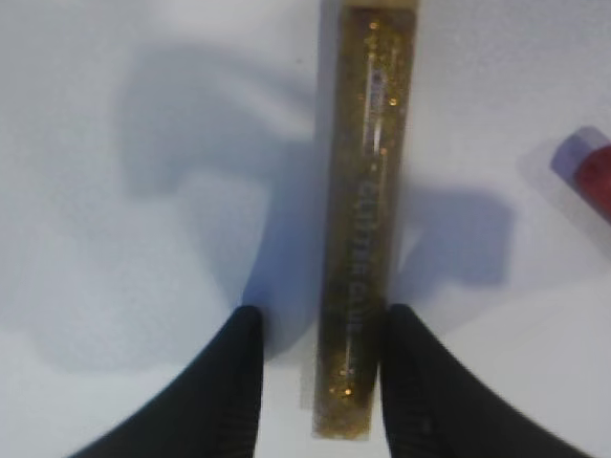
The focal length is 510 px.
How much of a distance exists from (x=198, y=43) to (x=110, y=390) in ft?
0.282

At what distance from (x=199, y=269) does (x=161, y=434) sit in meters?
0.048

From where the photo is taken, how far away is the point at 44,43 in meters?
0.097

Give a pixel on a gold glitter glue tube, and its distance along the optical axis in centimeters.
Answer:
(365, 181), 9.6 centimeters

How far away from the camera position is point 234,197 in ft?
0.359

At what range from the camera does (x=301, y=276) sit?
0.117 m

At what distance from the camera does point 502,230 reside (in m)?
0.112

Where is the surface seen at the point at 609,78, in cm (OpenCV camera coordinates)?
(5.9, -2.9, 9.9)

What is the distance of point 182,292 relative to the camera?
119 mm

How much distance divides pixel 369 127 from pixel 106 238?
6.2 cm

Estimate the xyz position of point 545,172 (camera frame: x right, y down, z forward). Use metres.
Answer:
(0.050, -0.012, 0.107)

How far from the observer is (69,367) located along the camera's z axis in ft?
0.417

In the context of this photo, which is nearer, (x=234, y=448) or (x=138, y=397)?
(x=234, y=448)

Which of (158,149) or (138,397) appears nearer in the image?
(158,149)

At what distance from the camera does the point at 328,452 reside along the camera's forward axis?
0.138 m

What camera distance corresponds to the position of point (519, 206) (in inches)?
4.34

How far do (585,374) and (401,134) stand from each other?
3.16 inches
